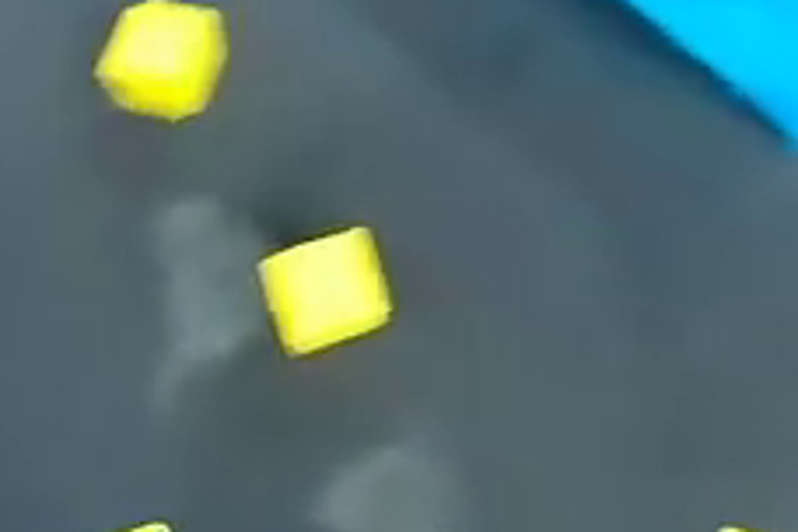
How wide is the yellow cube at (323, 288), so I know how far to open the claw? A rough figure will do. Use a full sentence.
The estimated width of the yellow cube at (323, 288) is 4cm.
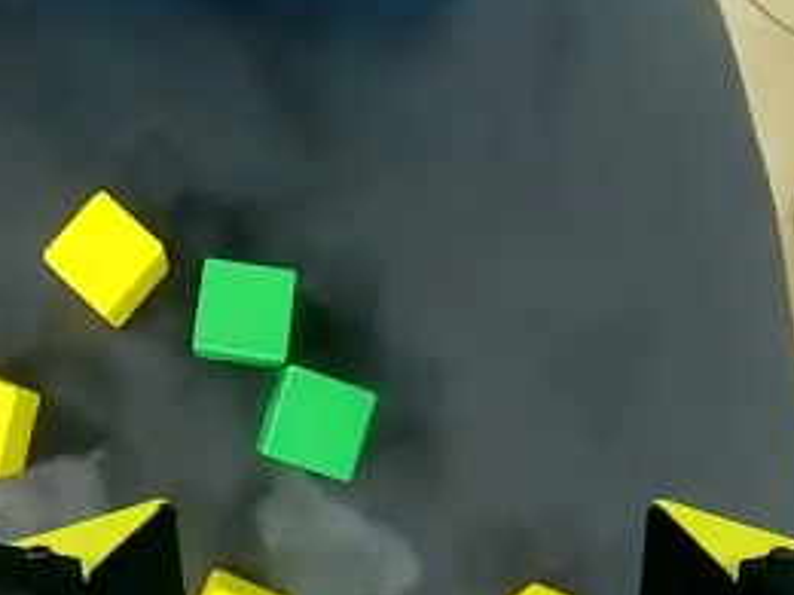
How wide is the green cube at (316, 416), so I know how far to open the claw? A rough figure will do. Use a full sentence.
The estimated width of the green cube at (316, 416) is 3cm.
